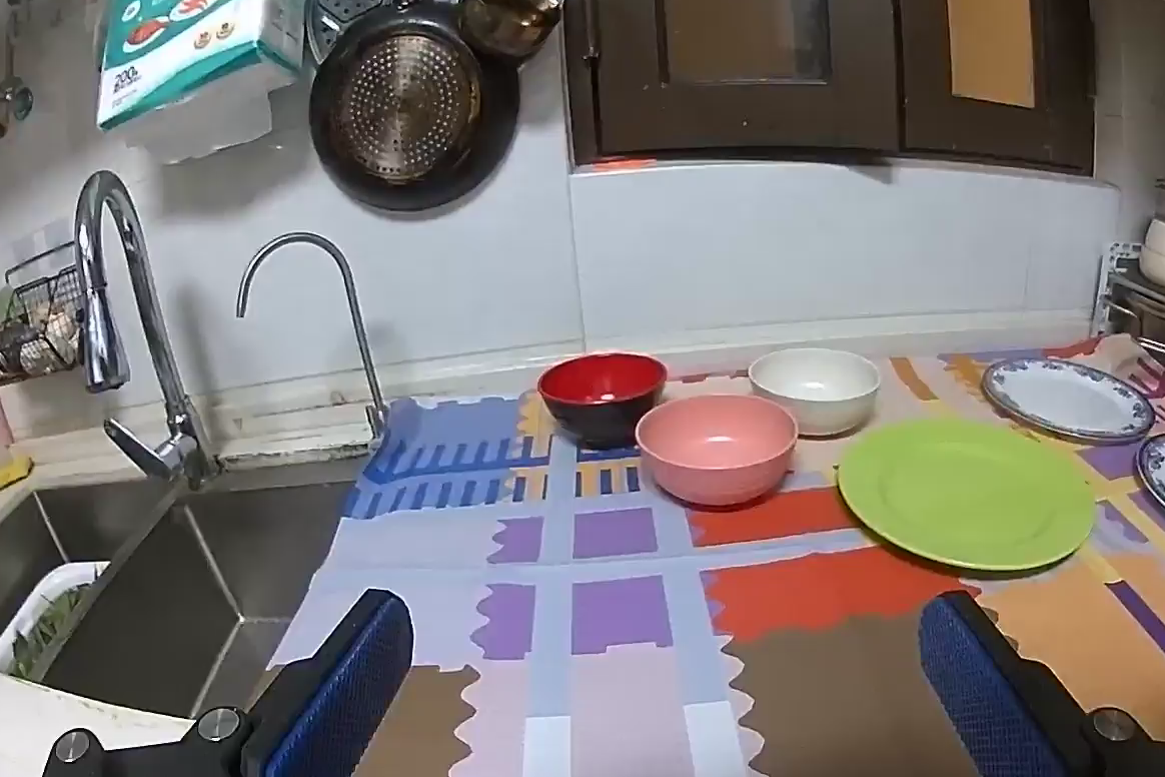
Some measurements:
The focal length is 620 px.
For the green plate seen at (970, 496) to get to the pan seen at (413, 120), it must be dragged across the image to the left.
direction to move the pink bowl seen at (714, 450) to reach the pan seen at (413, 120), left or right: left
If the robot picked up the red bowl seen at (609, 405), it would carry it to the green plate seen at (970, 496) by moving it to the right in the frame.
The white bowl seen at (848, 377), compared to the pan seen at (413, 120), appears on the right side in the image.
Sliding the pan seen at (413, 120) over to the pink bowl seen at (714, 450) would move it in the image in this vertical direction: down.
